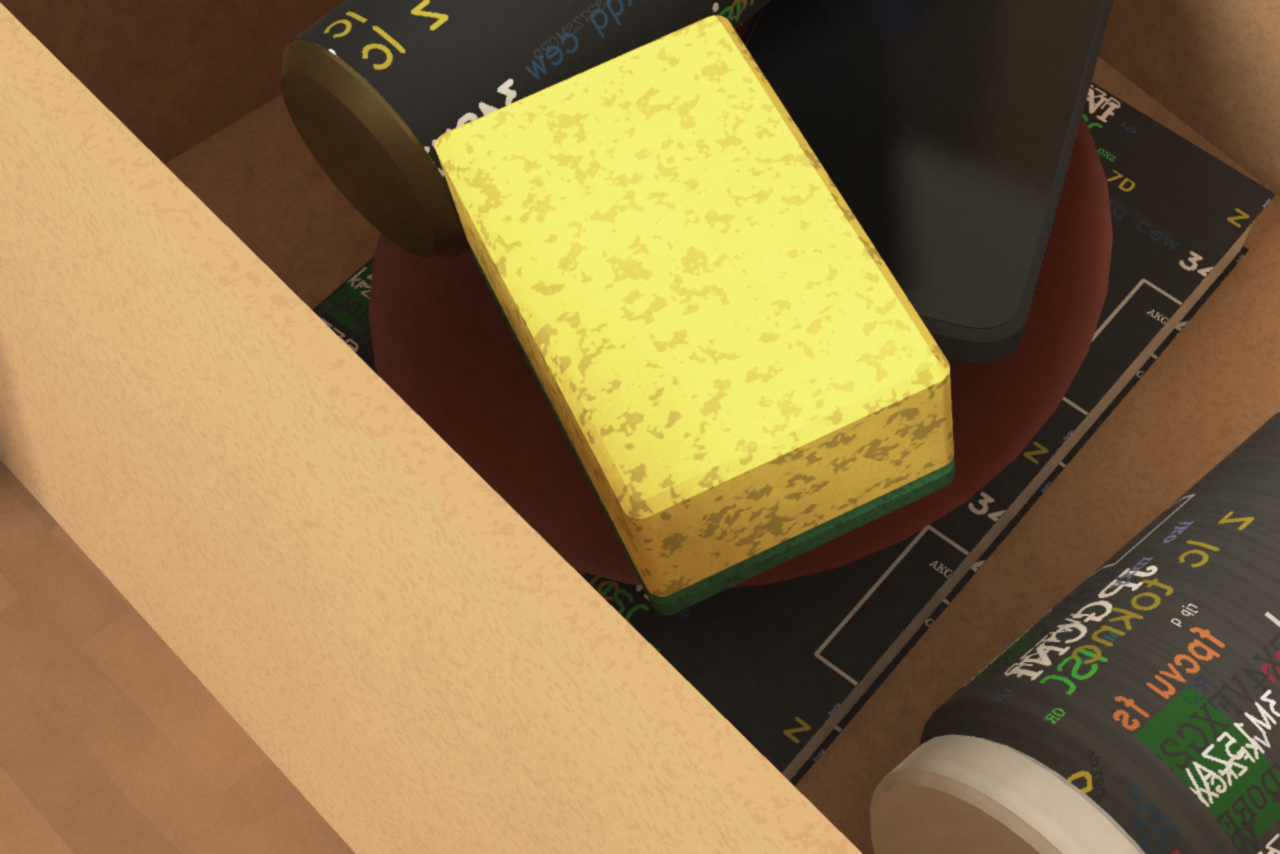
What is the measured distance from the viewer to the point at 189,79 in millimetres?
558

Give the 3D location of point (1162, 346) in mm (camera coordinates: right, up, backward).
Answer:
(128, 20, -565)

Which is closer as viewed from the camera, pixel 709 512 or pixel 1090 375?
pixel 709 512

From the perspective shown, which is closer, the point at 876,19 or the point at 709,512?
the point at 709,512

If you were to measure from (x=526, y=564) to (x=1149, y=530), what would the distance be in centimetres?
18.5

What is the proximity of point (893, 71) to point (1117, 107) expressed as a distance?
0.374ft

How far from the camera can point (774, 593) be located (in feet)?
1.616

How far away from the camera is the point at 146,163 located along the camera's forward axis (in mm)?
360

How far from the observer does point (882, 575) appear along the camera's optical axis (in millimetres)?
497

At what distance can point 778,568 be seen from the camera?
0.463m

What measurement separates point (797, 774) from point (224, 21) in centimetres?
22.5

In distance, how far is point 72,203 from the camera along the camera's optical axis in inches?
15.01

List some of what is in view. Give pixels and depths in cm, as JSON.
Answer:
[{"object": "sponge", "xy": [701, 312], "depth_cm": 38.2}]

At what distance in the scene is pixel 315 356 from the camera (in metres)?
0.342

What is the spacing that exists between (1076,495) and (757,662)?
0.335 feet

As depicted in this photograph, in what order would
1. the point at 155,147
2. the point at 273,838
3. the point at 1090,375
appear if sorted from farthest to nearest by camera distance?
the point at 155,147 → the point at 1090,375 → the point at 273,838

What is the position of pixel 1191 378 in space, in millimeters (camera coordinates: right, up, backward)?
(134, 12, -562)

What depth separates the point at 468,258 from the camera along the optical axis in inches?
20.65
